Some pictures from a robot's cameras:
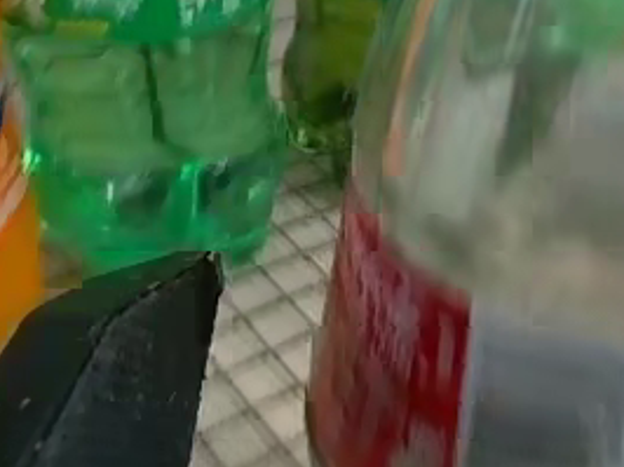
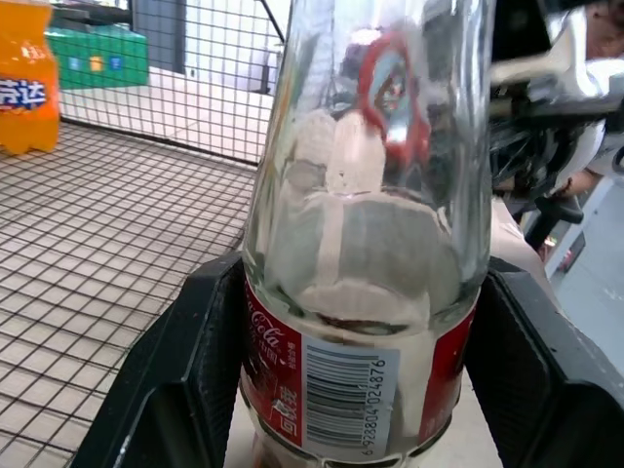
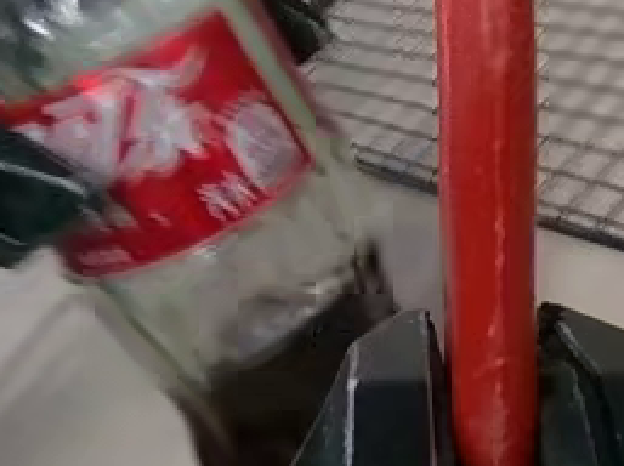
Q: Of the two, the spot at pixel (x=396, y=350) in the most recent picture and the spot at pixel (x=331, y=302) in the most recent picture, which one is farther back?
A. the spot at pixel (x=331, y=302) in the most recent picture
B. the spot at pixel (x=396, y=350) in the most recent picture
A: A. the spot at pixel (x=331, y=302) in the most recent picture
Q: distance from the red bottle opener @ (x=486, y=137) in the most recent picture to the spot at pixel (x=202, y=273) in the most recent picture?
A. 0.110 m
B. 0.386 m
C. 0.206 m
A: A. 0.110 m
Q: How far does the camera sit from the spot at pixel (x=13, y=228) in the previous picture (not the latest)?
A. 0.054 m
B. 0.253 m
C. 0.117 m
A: B. 0.253 m
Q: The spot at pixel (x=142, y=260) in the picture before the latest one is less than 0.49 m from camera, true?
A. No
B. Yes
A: B. Yes
